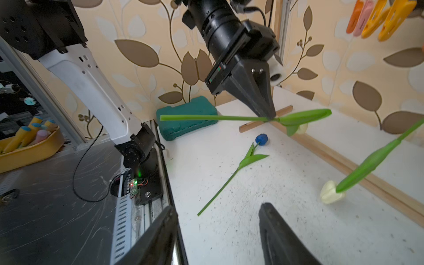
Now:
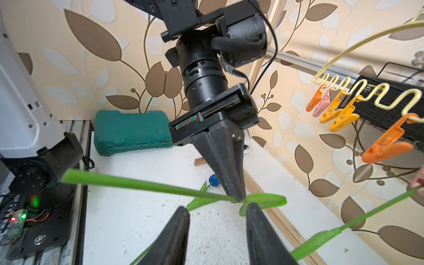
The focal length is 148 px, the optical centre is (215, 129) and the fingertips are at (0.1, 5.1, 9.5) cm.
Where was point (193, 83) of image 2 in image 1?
[211, 39]
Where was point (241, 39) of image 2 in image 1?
out of view
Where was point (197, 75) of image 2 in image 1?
[212, 30]
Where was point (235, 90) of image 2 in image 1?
[242, 30]
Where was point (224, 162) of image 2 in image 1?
[250, 94]
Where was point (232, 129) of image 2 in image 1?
[250, 65]
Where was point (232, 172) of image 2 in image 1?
[258, 99]
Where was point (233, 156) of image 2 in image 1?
[257, 87]
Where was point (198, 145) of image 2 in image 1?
[228, 89]
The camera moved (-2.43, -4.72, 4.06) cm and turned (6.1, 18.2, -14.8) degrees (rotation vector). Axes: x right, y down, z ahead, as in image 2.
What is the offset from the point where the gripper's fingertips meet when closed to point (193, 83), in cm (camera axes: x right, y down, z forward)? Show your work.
Match in image 1: (211, 39)
Lens distortion: small, but non-square pixels can throw off triangulation
Depth by eye ≈ 17.7 cm
Right of the camera ≈ -2.6 cm
Down from the camera ≈ -5.1 cm
From the fingertips = (right, down, depth) - fingertips = (-2.6, -5.1, 17.7) - (0.1, 5.1, 9.5) = (-2.7, -10.2, 8.2) cm
Between the fingers? no
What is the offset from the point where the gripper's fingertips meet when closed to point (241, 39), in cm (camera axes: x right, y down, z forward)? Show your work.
Match in image 1: out of view, so can't triangulate
Depth by eye ≈ 18.2 cm
Right of the camera ≈ 3.2 cm
Down from the camera ≈ -10.3 cm
From the fingertips = (right, down, depth) - fingertips = (3.2, -10.3, 18.2) - (0.1, 5.1, 9.5) = (3.1, -15.4, 8.7) cm
Between the fingers? no
